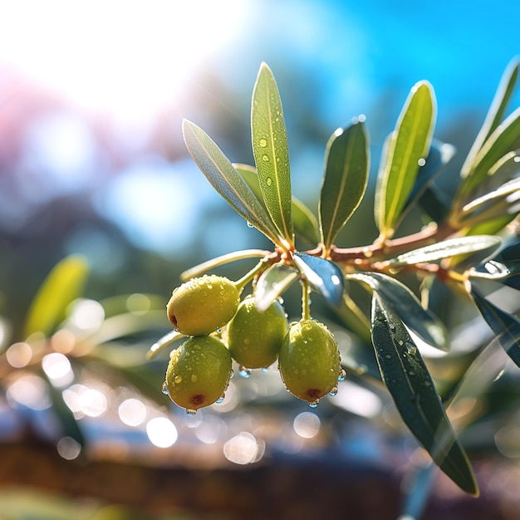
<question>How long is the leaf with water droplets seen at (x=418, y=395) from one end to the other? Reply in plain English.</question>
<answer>Around 5.6 centimeters long.</answer>
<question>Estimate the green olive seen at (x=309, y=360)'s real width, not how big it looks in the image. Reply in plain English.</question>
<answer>1.6 centimeters</answer>
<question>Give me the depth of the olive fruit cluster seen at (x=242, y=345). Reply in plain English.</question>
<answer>Its depth is about 21.9 centimeters.</answer>
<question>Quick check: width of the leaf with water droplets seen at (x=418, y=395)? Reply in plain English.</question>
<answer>About 1.1 centimeters across.</answer>
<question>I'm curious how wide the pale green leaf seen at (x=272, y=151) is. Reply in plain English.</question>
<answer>0.9 centimeters</answer>
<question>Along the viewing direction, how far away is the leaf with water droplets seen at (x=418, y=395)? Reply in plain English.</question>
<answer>I'd estimate 20.5 centimeters.</answer>
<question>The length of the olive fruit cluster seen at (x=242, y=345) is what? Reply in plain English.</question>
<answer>4.5 centimeters end to end.</answer>
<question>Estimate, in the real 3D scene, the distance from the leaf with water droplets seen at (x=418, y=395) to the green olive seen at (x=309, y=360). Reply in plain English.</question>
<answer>2.9 centimeters</answer>
